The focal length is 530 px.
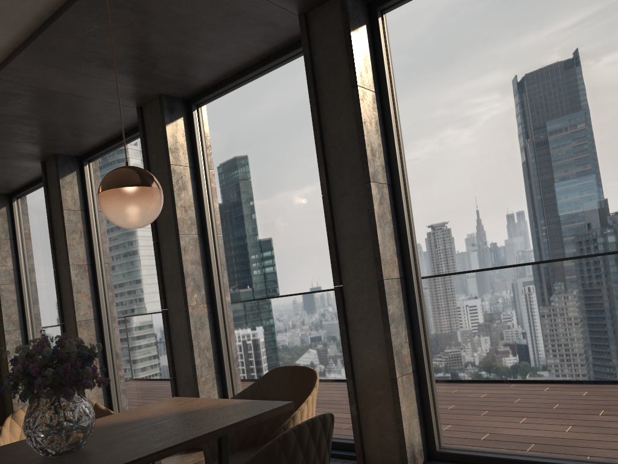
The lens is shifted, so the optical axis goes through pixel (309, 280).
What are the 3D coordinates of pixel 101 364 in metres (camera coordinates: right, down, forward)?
(-2.27, 0.91, 5.81)

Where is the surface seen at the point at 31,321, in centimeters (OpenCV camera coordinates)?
(-365, 54, 702)

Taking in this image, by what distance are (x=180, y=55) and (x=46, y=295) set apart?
413cm

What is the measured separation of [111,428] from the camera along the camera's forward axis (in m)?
2.04

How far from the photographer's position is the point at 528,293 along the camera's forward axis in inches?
118

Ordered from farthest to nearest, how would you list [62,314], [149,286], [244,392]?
[62,314], [149,286], [244,392]

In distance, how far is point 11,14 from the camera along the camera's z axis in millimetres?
3174

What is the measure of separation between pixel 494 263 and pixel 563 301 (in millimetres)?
425

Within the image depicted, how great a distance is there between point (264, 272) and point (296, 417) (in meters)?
2.14

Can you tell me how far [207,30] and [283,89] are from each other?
28.0 inches

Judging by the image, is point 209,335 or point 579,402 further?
point 209,335

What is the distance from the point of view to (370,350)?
3358 mm

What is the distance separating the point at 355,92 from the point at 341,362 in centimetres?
184

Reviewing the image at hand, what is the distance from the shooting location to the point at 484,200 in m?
3.11

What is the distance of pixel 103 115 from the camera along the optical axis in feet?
15.8

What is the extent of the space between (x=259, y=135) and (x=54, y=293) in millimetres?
3852

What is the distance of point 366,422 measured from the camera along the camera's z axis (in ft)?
11.2

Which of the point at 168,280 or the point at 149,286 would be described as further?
the point at 149,286

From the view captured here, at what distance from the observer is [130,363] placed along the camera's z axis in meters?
5.59

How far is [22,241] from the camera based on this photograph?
705 cm

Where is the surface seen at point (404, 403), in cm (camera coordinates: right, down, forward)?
(58, 74, 325)

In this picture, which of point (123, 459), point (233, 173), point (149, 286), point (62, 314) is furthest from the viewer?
point (62, 314)

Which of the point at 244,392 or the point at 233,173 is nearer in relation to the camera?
the point at 244,392
